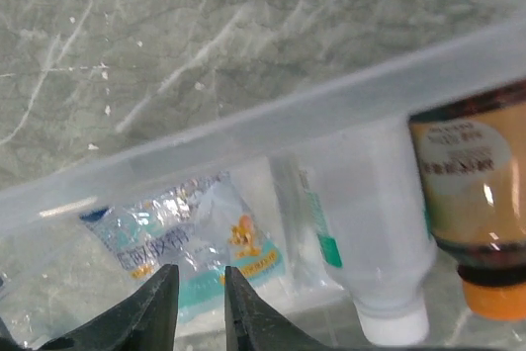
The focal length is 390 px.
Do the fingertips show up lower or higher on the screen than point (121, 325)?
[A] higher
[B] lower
[A]
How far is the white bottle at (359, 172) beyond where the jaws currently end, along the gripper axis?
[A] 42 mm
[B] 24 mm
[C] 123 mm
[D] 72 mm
[B]
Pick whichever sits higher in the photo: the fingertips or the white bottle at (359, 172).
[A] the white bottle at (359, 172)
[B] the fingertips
[A]
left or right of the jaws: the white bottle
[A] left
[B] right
[B]
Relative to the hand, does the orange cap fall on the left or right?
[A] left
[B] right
[B]
